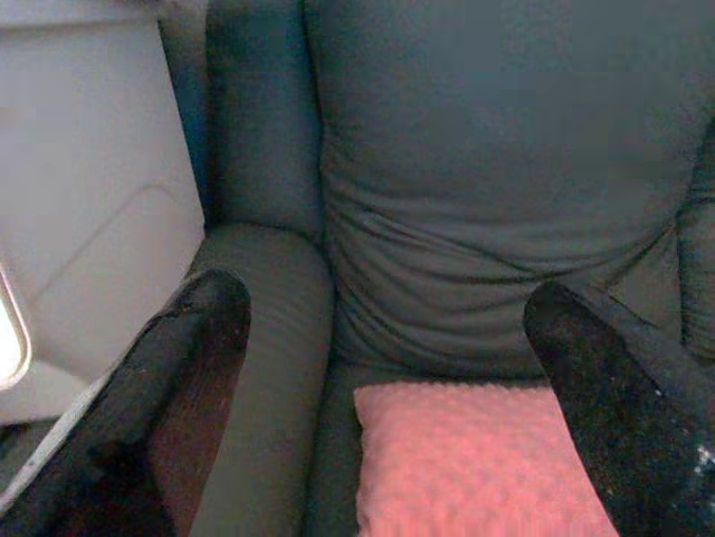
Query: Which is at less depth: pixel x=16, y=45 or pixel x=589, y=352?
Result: Pixel x=589, y=352.
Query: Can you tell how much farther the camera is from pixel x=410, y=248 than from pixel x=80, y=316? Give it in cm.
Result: Roughly 25.6 centimeters.
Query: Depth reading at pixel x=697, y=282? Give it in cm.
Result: Roughly 61.2 centimeters.
